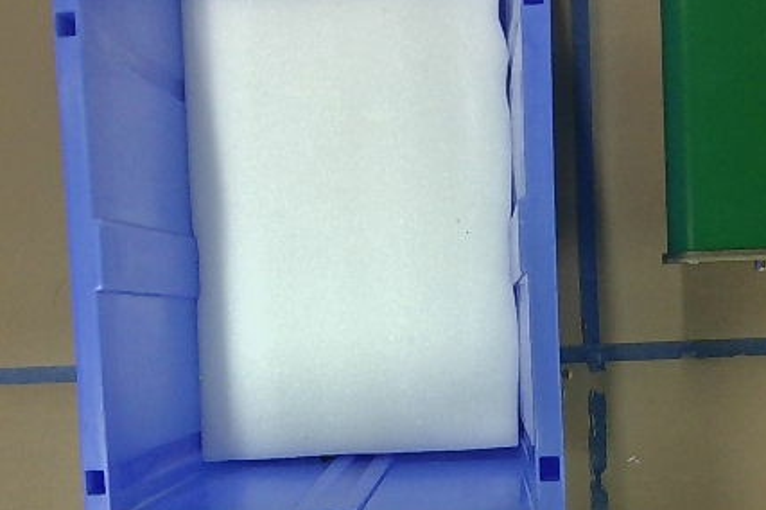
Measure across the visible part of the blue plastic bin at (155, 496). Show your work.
True span ≈ 20.0 cm
Opposite edges: (70, 241), (552, 226)
Span in pixels = √((552 - 70)² + (241 - 226)²) = 482 px
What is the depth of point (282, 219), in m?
0.445
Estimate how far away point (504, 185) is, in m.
0.436
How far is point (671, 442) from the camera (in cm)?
46.7
